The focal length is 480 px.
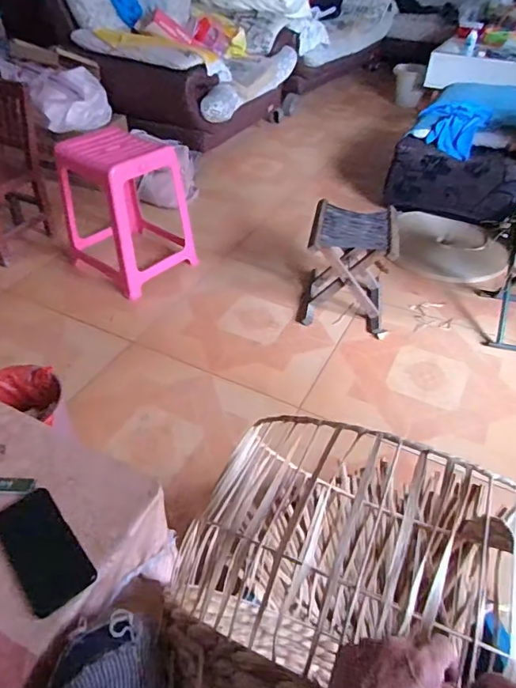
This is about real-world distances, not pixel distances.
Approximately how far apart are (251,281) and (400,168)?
928mm

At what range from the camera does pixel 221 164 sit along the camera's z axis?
268.4 cm

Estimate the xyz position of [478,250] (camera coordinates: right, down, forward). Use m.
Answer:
(0.886, -0.377, 1.919)

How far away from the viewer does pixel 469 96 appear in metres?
2.097

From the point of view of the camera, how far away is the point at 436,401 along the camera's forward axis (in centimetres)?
140.4

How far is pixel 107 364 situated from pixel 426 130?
1655 mm

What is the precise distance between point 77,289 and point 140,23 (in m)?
1.527

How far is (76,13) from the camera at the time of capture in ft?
7.273

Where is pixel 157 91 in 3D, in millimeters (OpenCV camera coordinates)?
(-454, -1147, 2166)

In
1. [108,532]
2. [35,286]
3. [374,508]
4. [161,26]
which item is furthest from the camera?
[161,26]

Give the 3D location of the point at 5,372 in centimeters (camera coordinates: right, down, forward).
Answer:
(-59.4, 6.6, 112.2)

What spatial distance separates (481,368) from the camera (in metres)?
1.492

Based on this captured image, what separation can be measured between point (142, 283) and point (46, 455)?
105.0 centimetres

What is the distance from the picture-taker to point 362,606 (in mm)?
883

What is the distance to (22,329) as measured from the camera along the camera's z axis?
1.618 meters

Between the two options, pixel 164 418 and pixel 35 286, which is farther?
pixel 35 286

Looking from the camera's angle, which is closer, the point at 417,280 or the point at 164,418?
the point at 164,418

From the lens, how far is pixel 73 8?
221.0 centimetres

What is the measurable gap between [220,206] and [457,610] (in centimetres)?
172.5

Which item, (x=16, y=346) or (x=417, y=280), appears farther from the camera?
(x=417, y=280)

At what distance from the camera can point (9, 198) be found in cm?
184.4

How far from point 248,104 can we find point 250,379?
176.3 cm

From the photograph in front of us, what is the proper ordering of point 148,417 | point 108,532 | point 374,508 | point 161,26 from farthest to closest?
point 161,26, point 148,417, point 374,508, point 108,532
